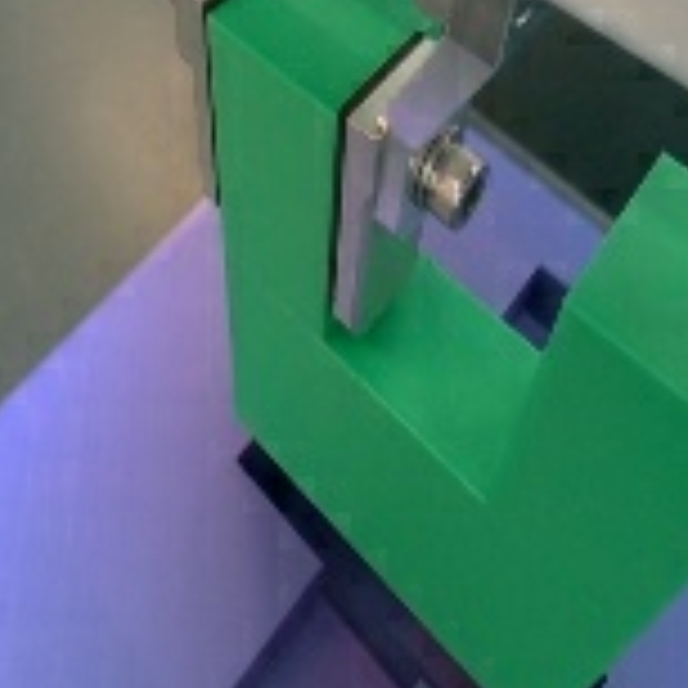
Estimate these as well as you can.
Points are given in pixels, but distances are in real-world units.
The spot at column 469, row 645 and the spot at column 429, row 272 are 6.5 cm apart.
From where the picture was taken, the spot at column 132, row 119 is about 33.4 cm away.
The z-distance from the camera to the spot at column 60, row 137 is 32.6 cm.
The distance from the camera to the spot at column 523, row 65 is 35.4 cm.
